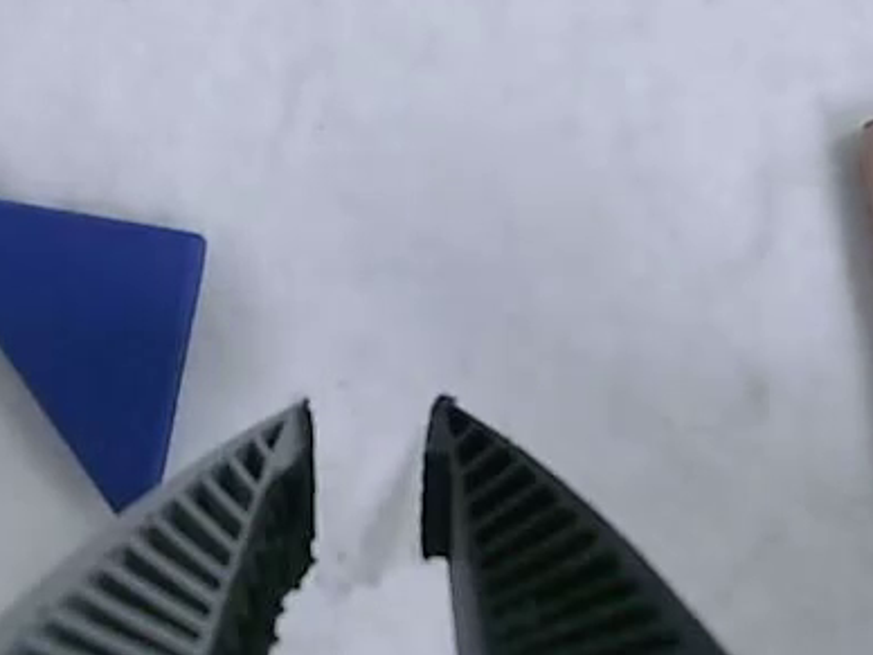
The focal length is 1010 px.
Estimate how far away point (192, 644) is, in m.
0.088
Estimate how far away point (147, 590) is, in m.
0.093
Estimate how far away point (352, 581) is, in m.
0.153
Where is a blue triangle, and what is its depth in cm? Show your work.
Pixel: (70, 316)
Edge pixels: (3, 351), (179, 229)
Size in the image = √((179 - 3)² + (351 - 229)²) = 214 px
True size ≈ 3.1 cm
Distance from the camera = focal length × true size / size in the image = 1010 × 3.1 / 214 = 14.6 cm
